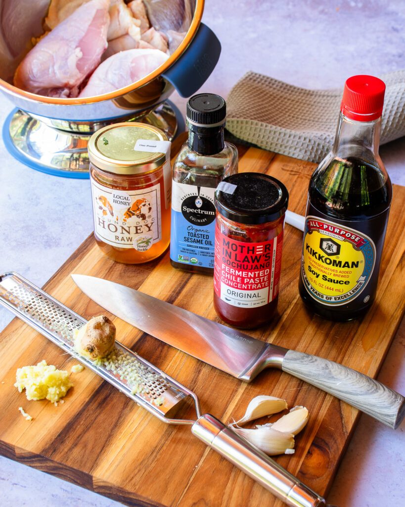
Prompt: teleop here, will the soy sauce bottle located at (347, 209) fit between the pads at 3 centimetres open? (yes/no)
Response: No

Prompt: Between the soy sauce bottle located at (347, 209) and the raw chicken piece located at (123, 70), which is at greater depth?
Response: The raw chicken piece

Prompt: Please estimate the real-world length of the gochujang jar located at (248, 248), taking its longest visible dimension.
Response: Roughly 13.0 centimetres

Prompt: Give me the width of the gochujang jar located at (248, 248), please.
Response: Roughly 5.5 centimetres

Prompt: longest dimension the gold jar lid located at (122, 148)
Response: Roughly 7.2 centimetres

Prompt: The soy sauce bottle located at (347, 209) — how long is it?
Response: Roughly 20.3 centimetres

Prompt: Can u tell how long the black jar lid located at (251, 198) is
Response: Roughly 5.9 centimetres

